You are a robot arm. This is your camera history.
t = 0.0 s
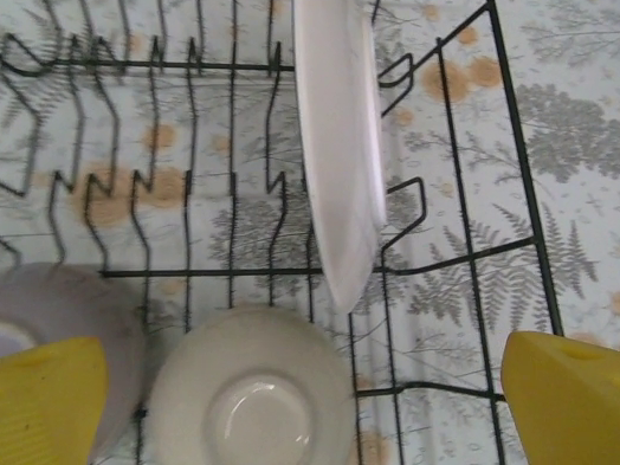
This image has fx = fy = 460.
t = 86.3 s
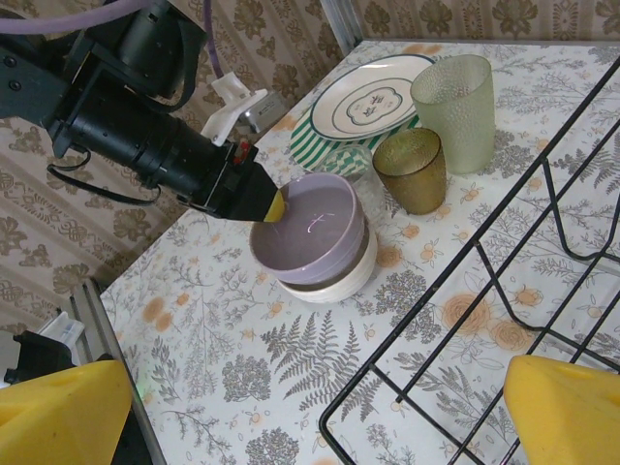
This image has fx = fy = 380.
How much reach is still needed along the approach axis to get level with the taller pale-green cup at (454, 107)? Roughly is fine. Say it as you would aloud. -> twelve inches
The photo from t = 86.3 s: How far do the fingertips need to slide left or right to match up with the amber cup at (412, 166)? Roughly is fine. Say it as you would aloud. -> four inches right
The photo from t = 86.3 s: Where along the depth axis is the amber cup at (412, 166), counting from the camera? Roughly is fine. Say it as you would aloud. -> fifteen inches
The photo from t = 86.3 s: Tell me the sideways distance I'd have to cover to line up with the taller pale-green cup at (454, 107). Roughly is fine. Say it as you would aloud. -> five inches right
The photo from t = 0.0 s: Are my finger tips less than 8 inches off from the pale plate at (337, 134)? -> yes
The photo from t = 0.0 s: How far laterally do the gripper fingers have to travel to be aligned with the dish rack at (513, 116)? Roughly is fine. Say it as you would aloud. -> five inches right
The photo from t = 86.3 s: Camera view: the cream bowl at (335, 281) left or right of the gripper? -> right
